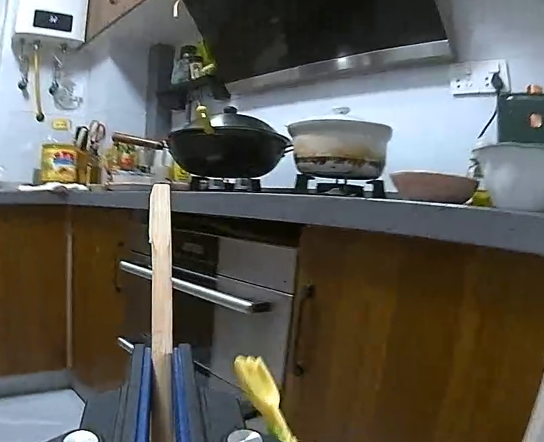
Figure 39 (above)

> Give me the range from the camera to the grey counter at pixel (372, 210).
Approximately 1.9 ft
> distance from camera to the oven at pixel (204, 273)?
Approximately 2.8 ft
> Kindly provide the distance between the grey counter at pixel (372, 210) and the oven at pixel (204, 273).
Approximately 1.4 ft
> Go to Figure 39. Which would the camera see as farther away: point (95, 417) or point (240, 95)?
Point (240, 95)
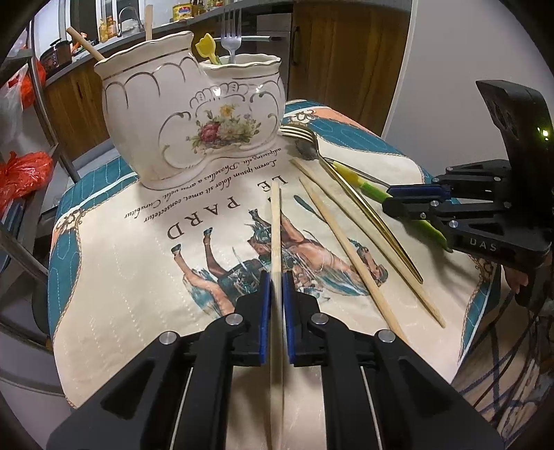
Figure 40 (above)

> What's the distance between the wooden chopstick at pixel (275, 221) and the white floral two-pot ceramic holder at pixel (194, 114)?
Approximately 0.3 ft
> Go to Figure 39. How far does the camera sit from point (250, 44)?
Approximately 4.5 ft
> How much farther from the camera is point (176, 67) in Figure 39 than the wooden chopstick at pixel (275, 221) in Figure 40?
5.3 ft
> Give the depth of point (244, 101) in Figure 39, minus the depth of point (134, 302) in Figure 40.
4.9 ft
